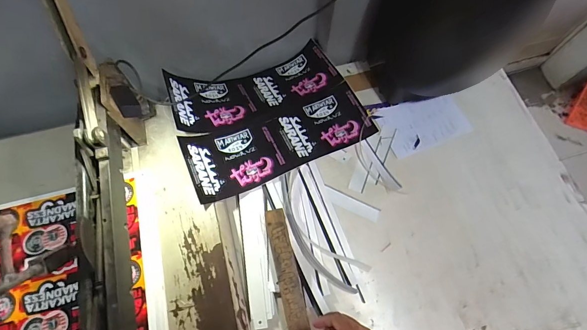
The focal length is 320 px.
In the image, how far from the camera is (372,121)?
2.382 feet

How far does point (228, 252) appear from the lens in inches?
23.51

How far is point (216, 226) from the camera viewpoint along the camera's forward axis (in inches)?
23.88

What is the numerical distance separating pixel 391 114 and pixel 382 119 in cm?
2.4

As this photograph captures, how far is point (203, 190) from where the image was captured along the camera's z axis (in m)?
0.620

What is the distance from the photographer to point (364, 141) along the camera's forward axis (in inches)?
28.42

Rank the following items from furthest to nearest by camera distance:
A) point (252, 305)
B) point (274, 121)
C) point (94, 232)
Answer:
point (274, 121) → point (252, 305) → point (94, 232)

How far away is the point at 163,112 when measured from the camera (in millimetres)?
693

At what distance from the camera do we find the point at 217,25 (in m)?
0.768

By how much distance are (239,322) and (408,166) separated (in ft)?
1.506

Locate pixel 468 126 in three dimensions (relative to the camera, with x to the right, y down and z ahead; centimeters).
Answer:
(39.5, -8.7, 74.0)

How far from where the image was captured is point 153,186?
630 mm

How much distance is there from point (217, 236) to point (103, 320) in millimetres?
220

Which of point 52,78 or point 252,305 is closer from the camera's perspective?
point 252,305

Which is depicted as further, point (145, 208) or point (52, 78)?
point (52, 78)

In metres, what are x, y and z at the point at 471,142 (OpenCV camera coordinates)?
(0.401, -0.051, 0.739)

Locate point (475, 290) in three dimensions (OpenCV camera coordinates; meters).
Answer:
(0.345, 0.239, 0.621)

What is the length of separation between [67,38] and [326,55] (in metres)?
0.516

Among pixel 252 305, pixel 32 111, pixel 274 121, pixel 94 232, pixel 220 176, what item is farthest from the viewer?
pixel 32 111

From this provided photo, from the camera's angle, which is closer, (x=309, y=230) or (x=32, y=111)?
(x=309, y=230)

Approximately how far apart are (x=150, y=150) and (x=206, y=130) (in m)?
0.120

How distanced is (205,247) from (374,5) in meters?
0.588

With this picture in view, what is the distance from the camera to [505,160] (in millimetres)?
719
